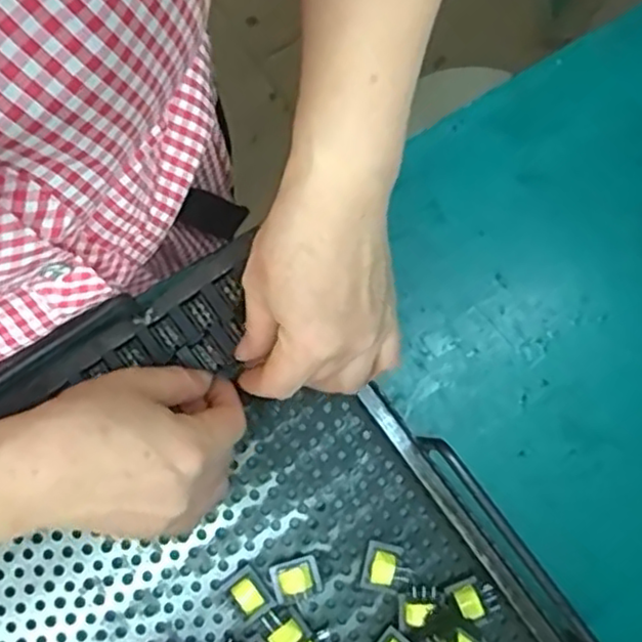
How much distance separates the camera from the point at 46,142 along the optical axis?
0.188 metres

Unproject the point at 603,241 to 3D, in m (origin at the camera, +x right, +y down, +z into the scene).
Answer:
(0.169, -0.048, 0.419)

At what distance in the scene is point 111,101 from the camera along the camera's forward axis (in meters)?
0.194

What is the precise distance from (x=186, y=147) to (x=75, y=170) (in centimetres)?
12.8

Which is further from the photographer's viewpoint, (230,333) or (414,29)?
(230,333)

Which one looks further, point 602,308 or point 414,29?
point 602,308

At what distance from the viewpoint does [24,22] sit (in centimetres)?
16.6

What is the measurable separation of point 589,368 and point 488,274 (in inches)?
3.10

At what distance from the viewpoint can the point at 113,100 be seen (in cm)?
19.4

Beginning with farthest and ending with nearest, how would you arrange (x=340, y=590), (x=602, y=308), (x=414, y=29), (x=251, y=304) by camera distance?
(x=602, y=308)
(x=340, y=590)
(x=251, y=304)
(x=414, y=29)

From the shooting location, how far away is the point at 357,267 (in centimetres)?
30.5

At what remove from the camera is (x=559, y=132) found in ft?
1.402

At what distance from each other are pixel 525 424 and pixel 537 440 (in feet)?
0.036

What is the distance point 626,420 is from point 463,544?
0.120 meters

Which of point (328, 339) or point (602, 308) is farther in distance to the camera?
point (602, 308)

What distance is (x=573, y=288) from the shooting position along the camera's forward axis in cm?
41.4

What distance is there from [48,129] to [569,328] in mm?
317

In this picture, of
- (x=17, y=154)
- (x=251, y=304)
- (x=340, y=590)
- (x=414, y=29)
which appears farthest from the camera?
(x=340, y=590)

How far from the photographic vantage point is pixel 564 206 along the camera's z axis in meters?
0.421

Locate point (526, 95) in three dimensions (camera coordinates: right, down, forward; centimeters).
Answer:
(12.7, -13.9, 43.0)

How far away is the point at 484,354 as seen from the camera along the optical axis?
403 millimetres

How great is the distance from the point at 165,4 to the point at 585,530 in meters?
0.346

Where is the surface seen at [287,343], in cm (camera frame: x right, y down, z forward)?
(-1.5, 1.0, 30.7)
